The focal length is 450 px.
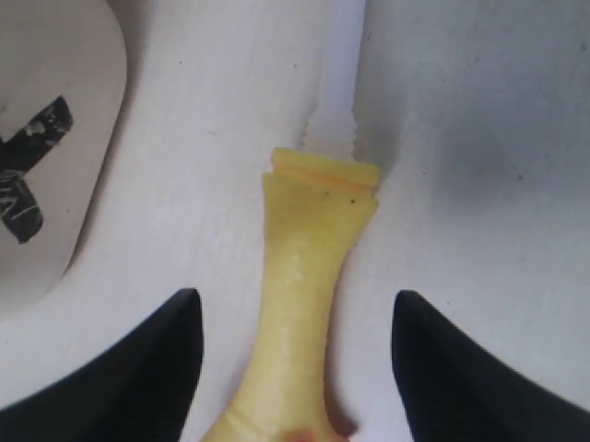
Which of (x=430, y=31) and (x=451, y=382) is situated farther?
(x=430, y=31)

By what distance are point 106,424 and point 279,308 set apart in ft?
0.295

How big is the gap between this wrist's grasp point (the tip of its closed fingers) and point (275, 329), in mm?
34

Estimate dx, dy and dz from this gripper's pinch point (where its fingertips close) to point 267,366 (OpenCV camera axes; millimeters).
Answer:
(-10, 23, 31)

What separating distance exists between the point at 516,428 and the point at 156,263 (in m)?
0.161

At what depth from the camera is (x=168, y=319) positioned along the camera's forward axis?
97mm

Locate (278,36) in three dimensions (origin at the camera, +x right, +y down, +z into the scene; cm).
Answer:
(-0.6, -6.7, 18.5)

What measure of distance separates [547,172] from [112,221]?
174mm

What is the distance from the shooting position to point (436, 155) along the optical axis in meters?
0.166

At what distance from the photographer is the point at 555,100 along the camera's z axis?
0.513 ft

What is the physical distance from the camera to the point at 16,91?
0.470 ft

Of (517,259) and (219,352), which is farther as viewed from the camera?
(219,352)

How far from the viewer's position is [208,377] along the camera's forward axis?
0.612 ft

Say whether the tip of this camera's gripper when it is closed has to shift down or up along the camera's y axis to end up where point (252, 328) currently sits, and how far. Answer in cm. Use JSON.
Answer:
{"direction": "down", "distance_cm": 2.0}

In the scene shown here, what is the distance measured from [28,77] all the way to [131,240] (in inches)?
3.13

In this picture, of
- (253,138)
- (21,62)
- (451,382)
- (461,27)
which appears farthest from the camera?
(253,138)

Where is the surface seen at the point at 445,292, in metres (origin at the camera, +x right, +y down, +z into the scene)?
(0.054, 0.033, 0.163)

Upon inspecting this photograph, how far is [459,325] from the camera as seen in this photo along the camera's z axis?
0.528ft

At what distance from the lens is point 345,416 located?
170 mm

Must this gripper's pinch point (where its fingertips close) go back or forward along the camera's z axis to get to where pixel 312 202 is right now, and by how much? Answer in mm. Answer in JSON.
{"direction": "forward", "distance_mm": 22}

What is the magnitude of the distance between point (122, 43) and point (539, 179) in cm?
16.8

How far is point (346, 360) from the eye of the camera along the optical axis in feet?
0.562

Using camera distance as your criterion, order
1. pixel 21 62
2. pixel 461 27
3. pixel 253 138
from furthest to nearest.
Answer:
pixel 253 138 → pixel 461 27 → pixel 21 62

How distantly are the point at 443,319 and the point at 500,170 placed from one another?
80 millimetres

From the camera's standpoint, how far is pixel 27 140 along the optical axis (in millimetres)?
154

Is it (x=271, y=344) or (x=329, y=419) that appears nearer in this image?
(x=271, y=344)

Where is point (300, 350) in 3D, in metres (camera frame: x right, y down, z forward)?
(0.002, 0.050, 0.150)
